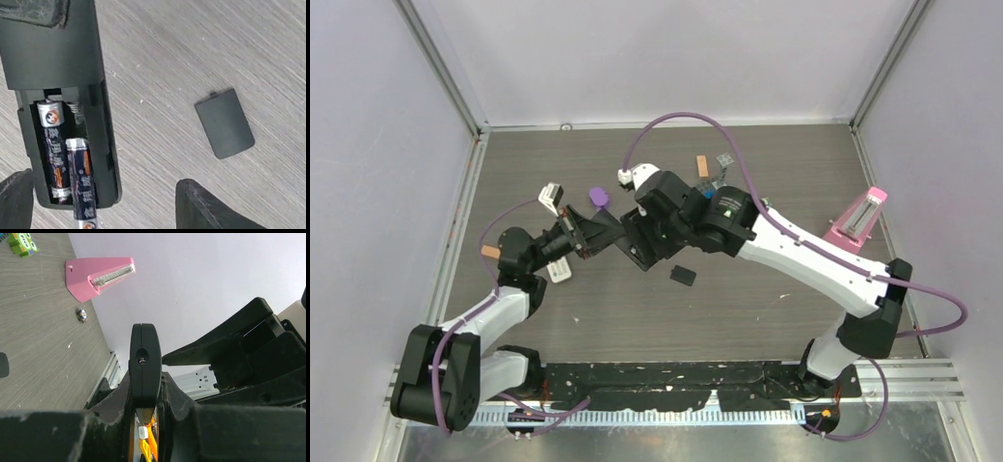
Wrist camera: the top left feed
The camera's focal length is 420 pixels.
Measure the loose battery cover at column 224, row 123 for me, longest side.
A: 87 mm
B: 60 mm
B
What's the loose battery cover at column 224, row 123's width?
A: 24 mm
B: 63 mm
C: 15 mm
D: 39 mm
D
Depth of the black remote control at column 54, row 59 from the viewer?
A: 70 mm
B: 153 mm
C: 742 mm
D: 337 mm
B
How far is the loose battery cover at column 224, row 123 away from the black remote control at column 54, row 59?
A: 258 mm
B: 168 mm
A
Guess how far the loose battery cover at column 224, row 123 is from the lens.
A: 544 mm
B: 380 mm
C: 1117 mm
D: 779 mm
B
